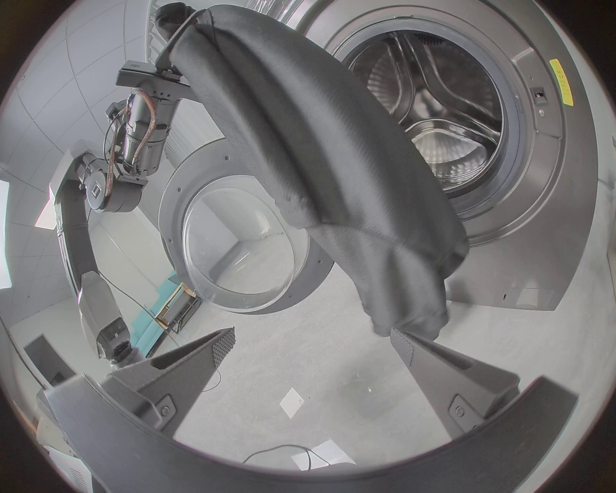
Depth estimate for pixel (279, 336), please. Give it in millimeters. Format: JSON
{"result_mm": 797}
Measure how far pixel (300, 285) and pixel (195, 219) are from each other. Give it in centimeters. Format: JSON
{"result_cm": 29.3}
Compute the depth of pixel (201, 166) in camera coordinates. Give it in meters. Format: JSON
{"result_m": 0.289}
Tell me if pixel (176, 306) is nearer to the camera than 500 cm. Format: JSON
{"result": true}
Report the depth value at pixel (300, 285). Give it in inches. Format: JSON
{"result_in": 16.6}
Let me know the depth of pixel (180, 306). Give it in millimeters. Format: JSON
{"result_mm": 2108}
